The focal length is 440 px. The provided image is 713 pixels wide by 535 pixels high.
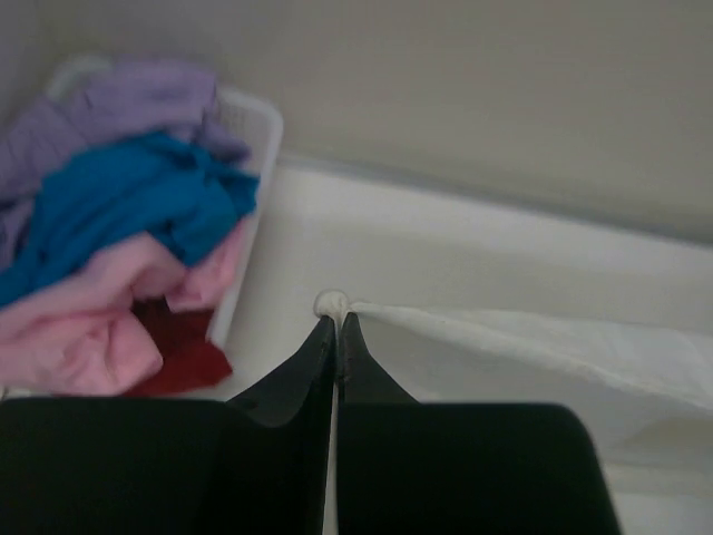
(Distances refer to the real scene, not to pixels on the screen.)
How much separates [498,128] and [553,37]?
14.4 centimetres

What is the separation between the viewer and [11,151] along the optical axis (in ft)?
1.443

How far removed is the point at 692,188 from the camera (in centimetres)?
68.5

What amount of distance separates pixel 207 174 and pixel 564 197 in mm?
578

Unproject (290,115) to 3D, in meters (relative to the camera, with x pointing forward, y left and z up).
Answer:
(0.600, 0.091, 0.215)

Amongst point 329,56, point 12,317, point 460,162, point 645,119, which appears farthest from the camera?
point 460,162

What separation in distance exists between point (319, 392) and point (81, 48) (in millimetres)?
612

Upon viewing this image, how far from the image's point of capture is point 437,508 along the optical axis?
29 mm

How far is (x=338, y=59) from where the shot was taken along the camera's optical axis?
1.671 feet

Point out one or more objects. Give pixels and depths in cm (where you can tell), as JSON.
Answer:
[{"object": "white plastic basket", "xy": [259, 123], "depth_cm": 54.5}, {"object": "cream-white t-shirt", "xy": [535, 340]}]

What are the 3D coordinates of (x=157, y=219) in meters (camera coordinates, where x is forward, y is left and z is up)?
(0.397, 0.181, 0.048)

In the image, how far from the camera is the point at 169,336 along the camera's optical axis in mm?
454

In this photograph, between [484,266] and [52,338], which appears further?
[484,266]

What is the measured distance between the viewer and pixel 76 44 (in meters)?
0.513

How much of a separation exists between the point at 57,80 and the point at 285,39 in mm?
265

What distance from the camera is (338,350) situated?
0.111 metres

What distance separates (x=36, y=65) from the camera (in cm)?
49.5

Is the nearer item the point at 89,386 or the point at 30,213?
the point at 89,386
